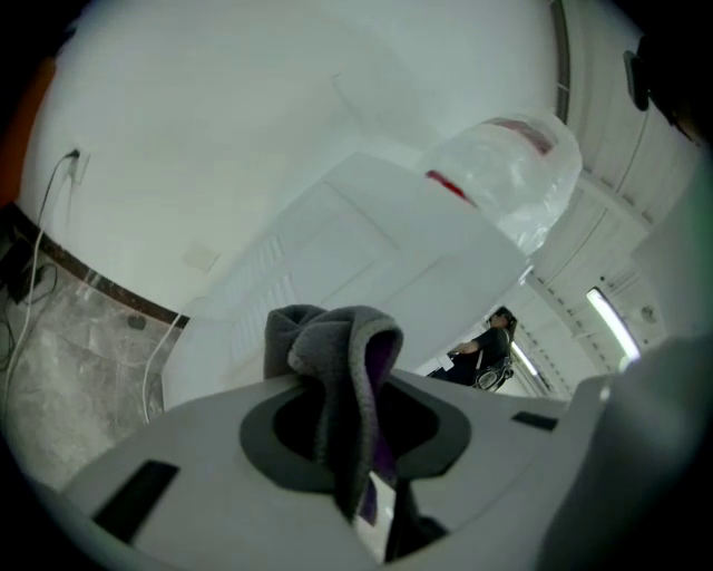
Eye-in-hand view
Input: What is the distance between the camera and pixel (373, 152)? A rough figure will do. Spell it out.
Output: Three hundred ninety-six millimetres.
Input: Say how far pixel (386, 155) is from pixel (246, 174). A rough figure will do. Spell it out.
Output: Three hundred seventy-seven millimetres.
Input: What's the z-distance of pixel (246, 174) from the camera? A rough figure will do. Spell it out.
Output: Three hundred two millimetres.
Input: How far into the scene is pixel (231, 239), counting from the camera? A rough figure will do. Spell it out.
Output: Three hundred seventy-seven millimetres.
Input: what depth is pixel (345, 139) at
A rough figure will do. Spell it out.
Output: Three hundred forty-nine millimetres.
